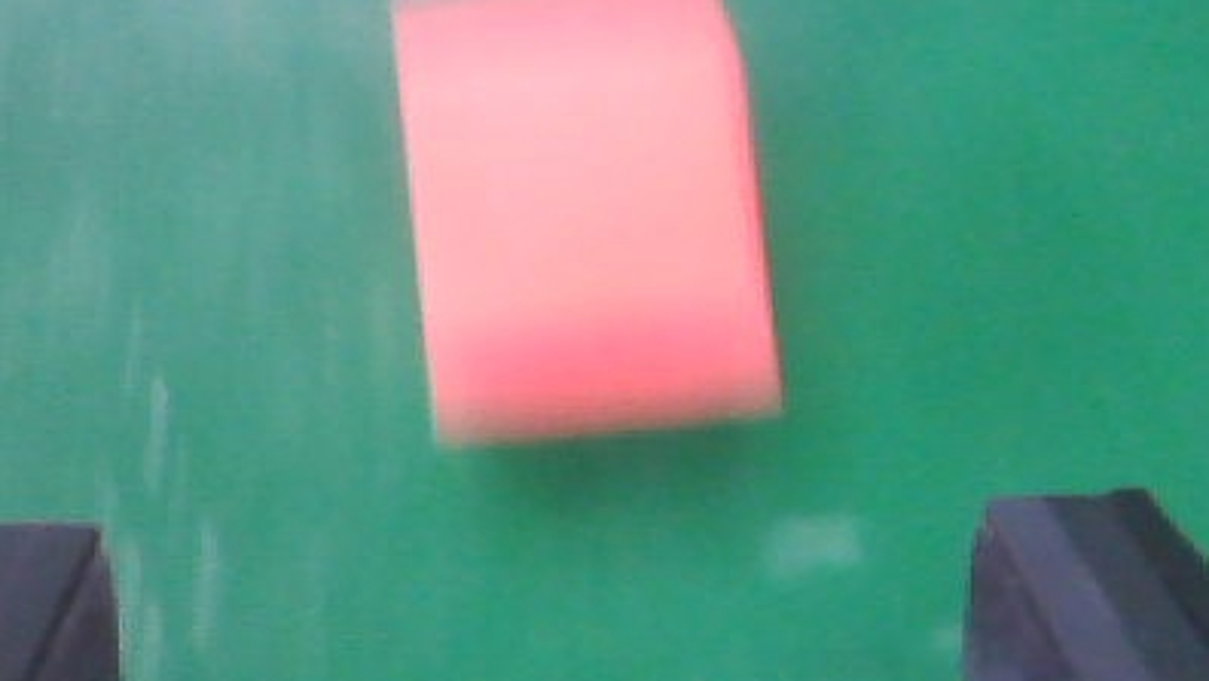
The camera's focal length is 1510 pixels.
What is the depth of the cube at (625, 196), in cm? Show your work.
Real size ≈ 3.5 cm
Opposite edges: (413, 221), (759, 181)
Apparent size = √((759 − 413)² + (221 − 181)²) = 348 px
Distance = focal length × real size / apparent size = 1510 × 3.5 / 348 = 15.2 cm
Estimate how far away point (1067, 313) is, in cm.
18.0
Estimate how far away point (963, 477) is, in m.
0.18
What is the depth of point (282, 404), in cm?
18.1
